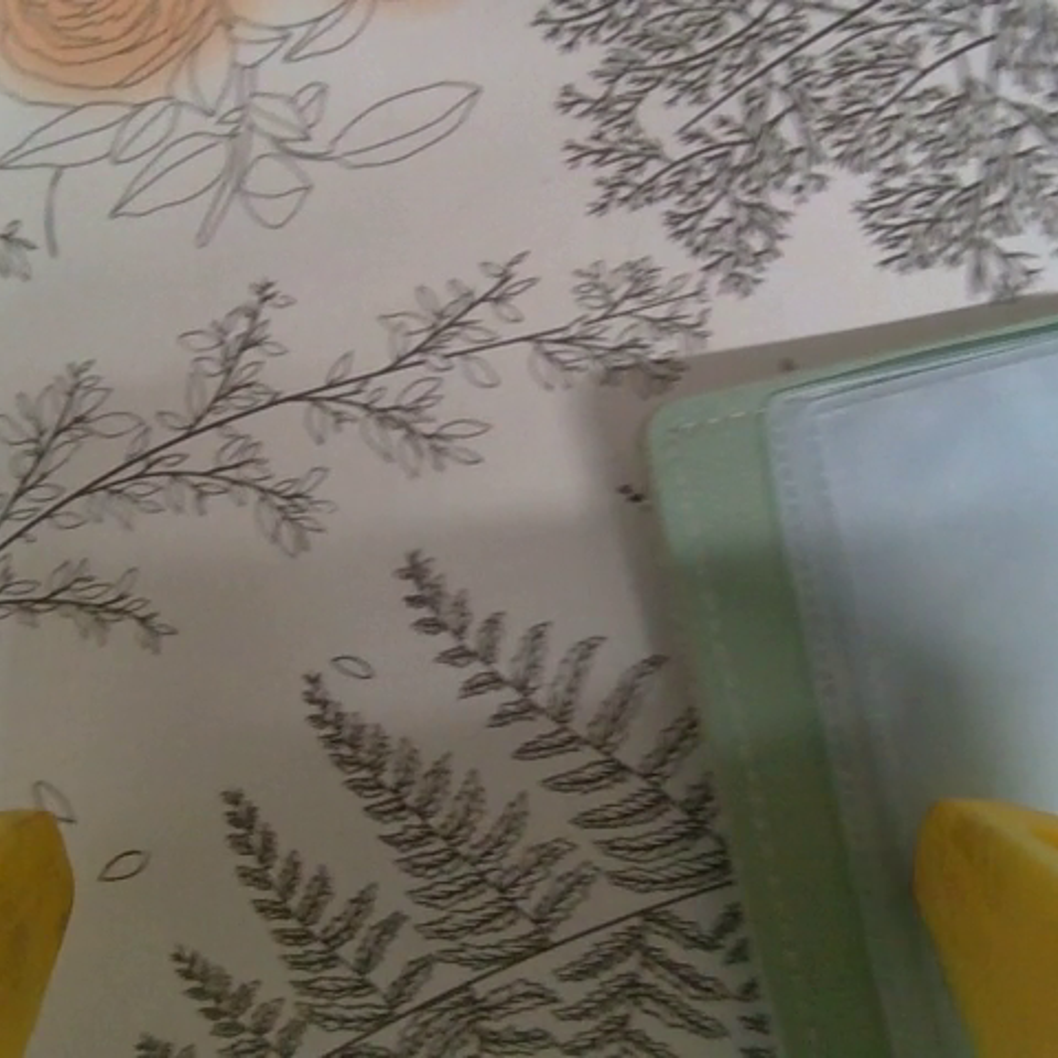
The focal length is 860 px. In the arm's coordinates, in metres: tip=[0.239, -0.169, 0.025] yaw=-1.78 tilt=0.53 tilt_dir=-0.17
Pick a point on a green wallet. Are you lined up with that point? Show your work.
Green wallet: pixel (915, 541)
Where the gripper would land: (493, 814)
Offset right in the picture ≈ 0.050 m
Offset up in the picture ≈ 0.033 m
Picture right, in the arm's axes = (cos(yaw), sin(yaw)) = (cos(-1.78), sin(-1.78)) = (-0.208, -0.978)
Picture up, in the arm's axes = (-sin(yaw), cos(yaw)) = (0.978, -0.208)
Move = offset right × picture right + offset up × picture up = 0.050 × (-0.208, -0.978) + 0.033 × (0.978, -0.208) = (0.022, -0.056) m
Goal = tip + move = (0.239, -0.169) + (0.022, -0.056) = (0.261, -0.225) m
Distance to move = √(0.022² + (-0.056)²) = 0.060 m
Lined up (within 0.02 m)? 0.060 ≥ 0.02, so no
